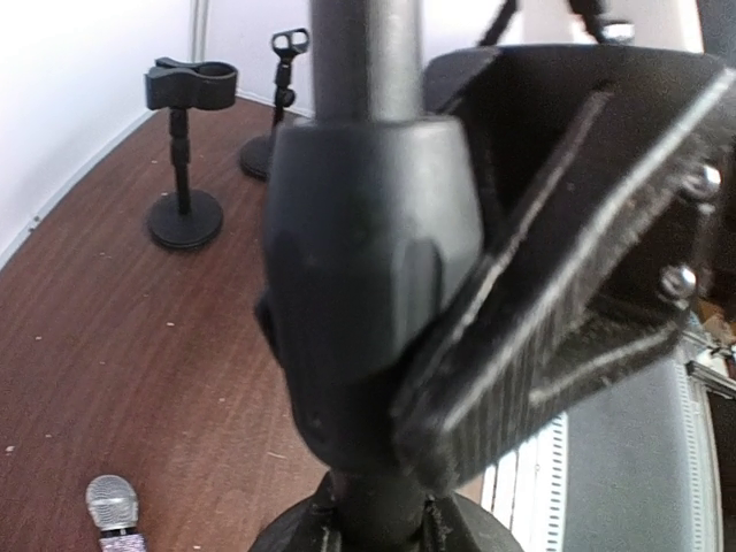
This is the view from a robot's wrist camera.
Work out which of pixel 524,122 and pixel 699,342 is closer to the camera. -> pixel 524,122
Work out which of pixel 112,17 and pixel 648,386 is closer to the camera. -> pixel 112,17
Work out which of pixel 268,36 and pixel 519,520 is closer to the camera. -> pixel 519,520
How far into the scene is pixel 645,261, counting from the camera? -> 6.6 centimeters
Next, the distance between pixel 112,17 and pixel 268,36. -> 33.1 centimeters
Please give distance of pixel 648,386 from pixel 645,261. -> 70.4 centimeters
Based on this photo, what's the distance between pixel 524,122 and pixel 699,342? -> 99.1 centimeters
